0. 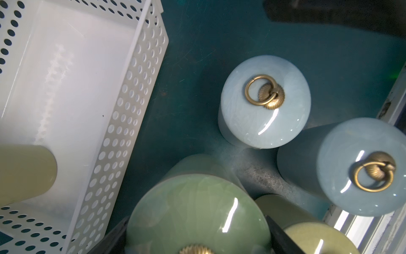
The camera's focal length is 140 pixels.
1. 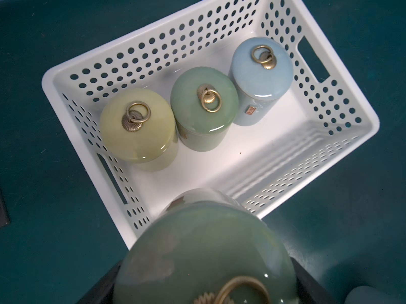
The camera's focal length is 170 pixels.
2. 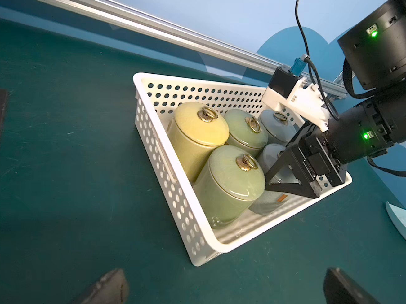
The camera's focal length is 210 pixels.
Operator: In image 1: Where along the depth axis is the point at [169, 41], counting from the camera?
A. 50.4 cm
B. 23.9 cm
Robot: B
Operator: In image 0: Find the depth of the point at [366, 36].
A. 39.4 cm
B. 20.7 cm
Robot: B
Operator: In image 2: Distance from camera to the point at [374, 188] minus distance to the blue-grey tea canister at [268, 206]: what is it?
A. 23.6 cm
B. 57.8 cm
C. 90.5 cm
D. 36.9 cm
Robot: A
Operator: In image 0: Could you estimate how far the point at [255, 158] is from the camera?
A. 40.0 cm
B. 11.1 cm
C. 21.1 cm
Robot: C
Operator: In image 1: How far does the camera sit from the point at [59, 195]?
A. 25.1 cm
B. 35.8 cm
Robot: A
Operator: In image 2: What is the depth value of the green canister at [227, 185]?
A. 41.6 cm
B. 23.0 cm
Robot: B
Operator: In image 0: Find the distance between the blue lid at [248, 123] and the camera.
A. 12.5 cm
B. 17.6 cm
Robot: A
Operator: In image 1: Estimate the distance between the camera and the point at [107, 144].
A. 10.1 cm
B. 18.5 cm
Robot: B
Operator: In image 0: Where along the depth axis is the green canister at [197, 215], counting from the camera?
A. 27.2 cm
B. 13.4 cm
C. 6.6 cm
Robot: C
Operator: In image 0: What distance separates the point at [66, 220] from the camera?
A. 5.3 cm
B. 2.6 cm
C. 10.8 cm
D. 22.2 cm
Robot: D
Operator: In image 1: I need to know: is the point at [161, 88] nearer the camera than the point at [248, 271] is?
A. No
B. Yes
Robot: A
